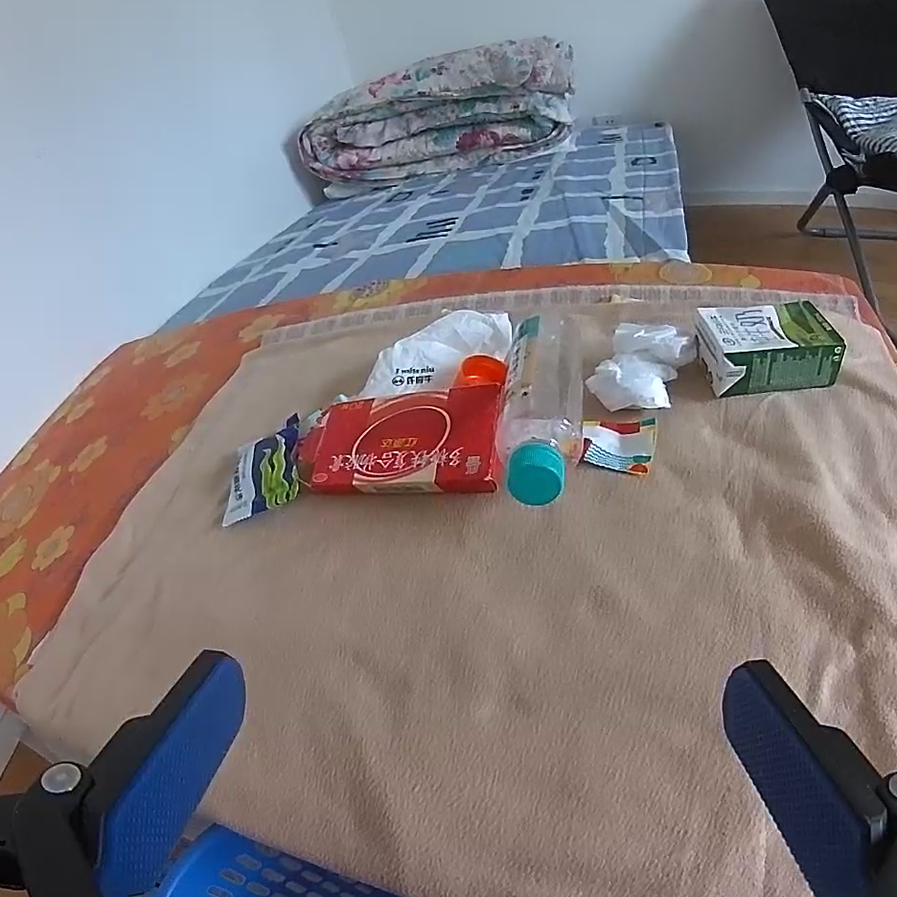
Q1. If the arm is centered on the teal cap near x=535, y=472 and needs to be centered on the blue-green snack packet near x=258, y=477, does it move right or left in the camera view?
A1. Left

Q2. Someone directly behind the camera, looking where it looks, wants to face the green-white carton near x=771, y=348. Should they turn left or right?
A2. Right

